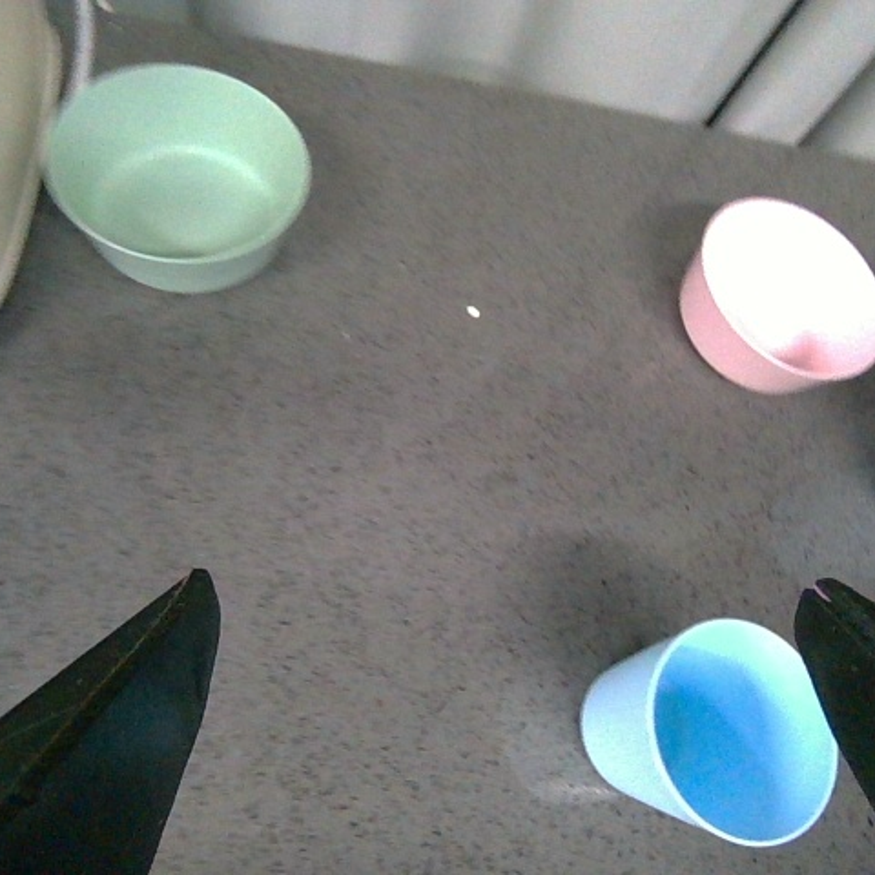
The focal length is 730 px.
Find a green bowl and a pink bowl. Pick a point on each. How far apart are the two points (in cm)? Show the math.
Green bowl: at (177, 175), depth ≈ 38.3 cm
Pink bowl: at (782, 296), depth ≈ 44.4 cm
Offset in the image plane ≈ 35.3 cm
Depth offset = 44.4 - 38.3 = 6.1 cm
Distance = √(offset in the image plane² + depth offset²) = √(35.3² + 6.1²) = 35.8 cm
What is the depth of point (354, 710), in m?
0.31
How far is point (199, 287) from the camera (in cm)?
35.2
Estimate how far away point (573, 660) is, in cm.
33.8
